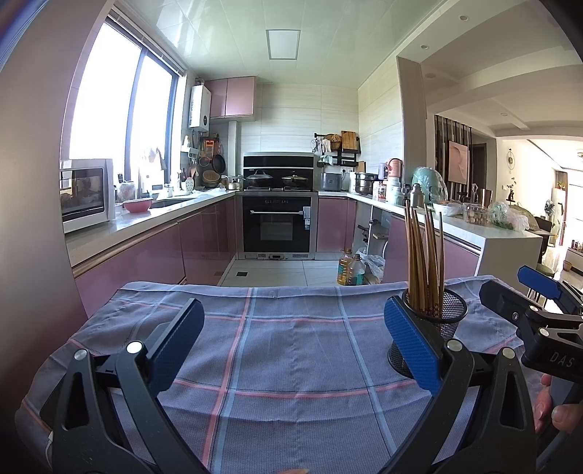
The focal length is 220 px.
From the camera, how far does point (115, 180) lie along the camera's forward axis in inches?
44.34

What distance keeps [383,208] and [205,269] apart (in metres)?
1.332

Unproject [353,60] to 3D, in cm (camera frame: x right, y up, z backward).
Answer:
(64.5, 188.0, -179.9)

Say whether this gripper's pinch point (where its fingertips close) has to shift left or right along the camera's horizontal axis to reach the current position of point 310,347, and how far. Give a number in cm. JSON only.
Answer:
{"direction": "right", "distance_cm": 2.4}

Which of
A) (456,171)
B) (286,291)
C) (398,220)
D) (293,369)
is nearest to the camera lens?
(293,369)

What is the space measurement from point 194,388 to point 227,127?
10.029ft

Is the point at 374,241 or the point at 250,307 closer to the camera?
the point at 250,307

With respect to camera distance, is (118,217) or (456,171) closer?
(118,217)

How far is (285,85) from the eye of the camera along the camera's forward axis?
2.576 meters

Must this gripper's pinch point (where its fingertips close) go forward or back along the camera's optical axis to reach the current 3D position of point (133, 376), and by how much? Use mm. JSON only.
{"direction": "back", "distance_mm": 84}

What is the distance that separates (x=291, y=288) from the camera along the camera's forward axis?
432 mm

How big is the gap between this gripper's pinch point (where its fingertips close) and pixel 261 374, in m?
0.175

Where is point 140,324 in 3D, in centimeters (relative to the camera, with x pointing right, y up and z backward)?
(-24.5, -14.1, -27.6)

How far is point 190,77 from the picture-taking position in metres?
1.898

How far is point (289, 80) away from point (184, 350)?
3.200 meters

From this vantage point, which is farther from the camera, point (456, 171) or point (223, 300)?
point (456, 171)

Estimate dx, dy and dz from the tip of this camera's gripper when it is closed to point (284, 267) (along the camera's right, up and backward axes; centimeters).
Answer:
(-10.2, -30.6, -227.6)

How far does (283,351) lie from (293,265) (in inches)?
87.10

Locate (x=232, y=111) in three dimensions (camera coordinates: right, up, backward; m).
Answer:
(-0.763, 1.535, -2.406)

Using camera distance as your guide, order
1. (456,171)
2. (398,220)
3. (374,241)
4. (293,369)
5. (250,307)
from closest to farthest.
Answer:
(293,369) < (250,307) < (398,220) < (374,241) < (456,171)

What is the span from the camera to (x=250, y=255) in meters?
2.583

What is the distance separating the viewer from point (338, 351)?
280mm

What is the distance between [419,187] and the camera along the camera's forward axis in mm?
1319

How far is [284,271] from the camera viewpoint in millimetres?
2315

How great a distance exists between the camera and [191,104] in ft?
6.721

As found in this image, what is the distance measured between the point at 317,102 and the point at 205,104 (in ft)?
4.860

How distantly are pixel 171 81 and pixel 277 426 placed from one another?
111.23 inches
